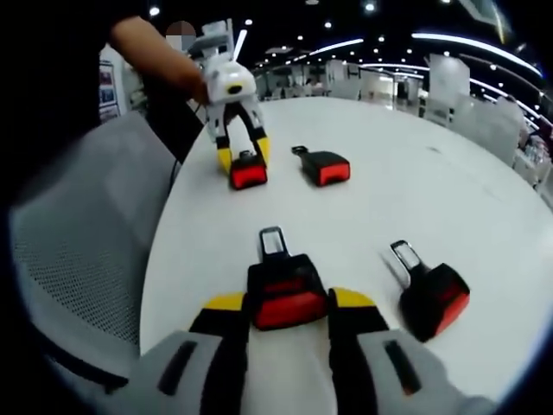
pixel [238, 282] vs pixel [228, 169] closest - pixel [238, 282]
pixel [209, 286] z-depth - 137 millimeters
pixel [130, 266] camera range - 153 millimeters
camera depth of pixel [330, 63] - 4308 millimeters
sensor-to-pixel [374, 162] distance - 288 millimeters
